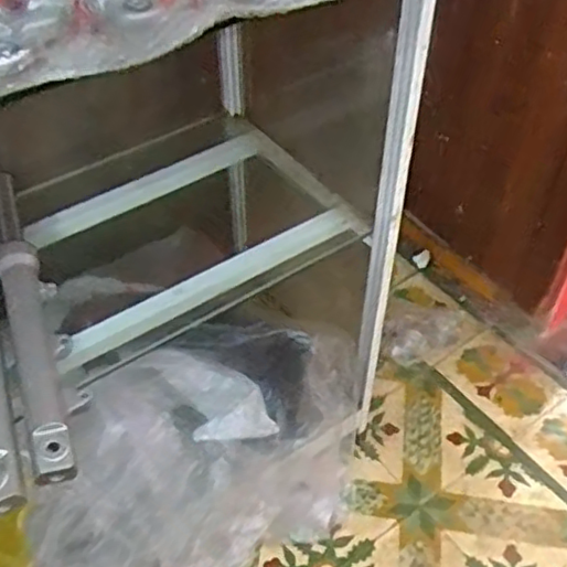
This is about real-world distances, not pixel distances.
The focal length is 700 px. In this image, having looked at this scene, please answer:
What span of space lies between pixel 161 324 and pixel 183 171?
28.7 cm

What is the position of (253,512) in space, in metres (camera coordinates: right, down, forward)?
(-0.046, 0.343, 1.048)

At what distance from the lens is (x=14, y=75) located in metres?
0.490

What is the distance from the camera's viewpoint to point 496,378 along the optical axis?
1345 mm

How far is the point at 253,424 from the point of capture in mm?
1050

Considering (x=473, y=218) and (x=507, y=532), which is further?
(x=473, y=218)

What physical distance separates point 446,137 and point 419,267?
1.099 feet

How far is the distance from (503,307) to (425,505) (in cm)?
45.3

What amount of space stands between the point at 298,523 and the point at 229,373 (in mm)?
269

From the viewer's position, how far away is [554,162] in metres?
1.157

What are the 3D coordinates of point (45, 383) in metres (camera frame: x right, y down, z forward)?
(-0.257, 0.108, 0.742)

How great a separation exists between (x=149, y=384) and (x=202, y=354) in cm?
10.3

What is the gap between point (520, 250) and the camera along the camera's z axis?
1.285m

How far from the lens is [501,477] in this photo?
1214 millimetres

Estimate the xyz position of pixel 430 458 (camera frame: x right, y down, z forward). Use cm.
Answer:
(25.7, 30.6, 124.0)

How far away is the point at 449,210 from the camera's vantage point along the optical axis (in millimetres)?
1390

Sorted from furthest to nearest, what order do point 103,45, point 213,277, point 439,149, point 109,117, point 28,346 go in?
point 439,149
point 109,117
point 213,277
point 28,346
point 103,45

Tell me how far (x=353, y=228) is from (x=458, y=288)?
568mm

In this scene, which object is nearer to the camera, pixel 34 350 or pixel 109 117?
pixel 34 350

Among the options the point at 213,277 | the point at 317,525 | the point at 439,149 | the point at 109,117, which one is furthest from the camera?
the point at 439,149

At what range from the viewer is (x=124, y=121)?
1.022 meters

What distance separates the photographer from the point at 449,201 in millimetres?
1377

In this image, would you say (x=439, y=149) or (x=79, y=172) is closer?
(x=79, y=172)
